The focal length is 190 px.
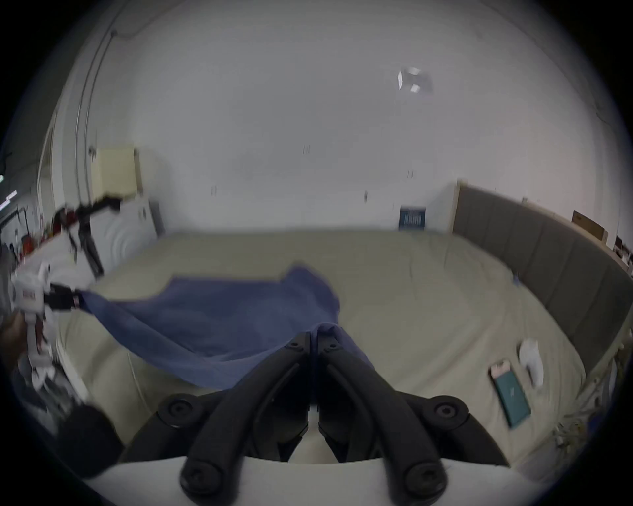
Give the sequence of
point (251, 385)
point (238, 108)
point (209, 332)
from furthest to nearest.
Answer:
1. point (238, 108)
2. point (209, 332)
3. point (251, 385)

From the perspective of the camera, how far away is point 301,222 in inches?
44.93

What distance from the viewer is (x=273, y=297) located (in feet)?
1.572

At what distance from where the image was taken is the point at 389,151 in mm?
918

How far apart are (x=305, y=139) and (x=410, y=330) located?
40.47 inches

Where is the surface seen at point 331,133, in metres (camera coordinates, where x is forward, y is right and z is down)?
(0.904, 0.083, -0.670)

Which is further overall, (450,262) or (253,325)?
(450,262)

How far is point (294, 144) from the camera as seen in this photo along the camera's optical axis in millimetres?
944

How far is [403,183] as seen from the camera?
39.00 inches

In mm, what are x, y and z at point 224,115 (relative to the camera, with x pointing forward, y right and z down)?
(866, -572, -856)

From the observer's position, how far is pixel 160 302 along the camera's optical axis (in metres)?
0.451

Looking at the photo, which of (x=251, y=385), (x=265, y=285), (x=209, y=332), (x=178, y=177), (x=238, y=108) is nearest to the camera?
(x=251, y=385)

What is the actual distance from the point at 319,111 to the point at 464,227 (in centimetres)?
104.1

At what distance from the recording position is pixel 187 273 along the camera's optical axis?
624 millimetres

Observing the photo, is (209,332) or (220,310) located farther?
(220,310)

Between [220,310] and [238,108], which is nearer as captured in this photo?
[220,310]

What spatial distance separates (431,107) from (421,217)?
2.359 ft

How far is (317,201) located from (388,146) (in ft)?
1.756

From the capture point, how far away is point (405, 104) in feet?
2.553

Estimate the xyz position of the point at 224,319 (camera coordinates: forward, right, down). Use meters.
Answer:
(0.410, -0.229, 0.164)

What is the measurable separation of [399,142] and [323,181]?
50.8 centimetres

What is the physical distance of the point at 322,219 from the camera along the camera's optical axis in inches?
44.32

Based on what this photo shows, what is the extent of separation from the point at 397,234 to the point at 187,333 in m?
0.988
